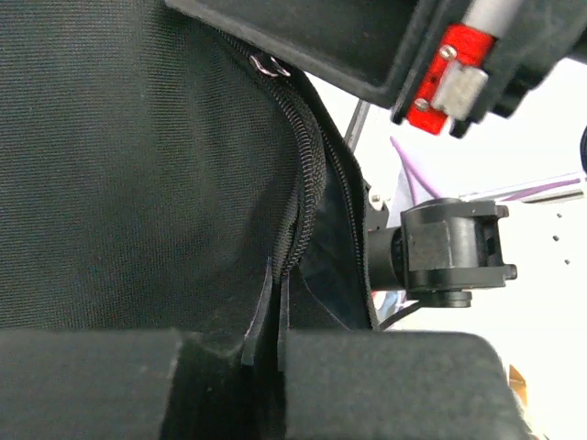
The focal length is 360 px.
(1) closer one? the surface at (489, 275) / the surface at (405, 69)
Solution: the surface at (405, 69)
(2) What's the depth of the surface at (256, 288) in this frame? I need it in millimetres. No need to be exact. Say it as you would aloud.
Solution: one hundred eleven millimetres
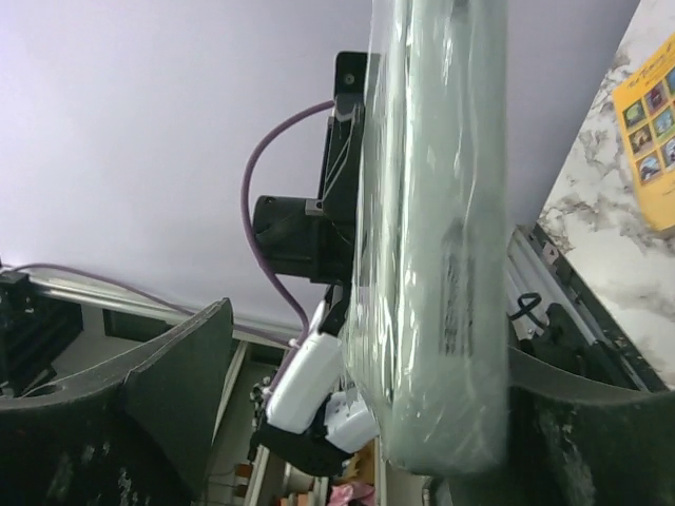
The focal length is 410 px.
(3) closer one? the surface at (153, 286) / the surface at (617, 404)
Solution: the surface at (617, 404)
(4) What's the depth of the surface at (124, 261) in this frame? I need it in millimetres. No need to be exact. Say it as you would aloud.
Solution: seven hundred seventy-two millimetres
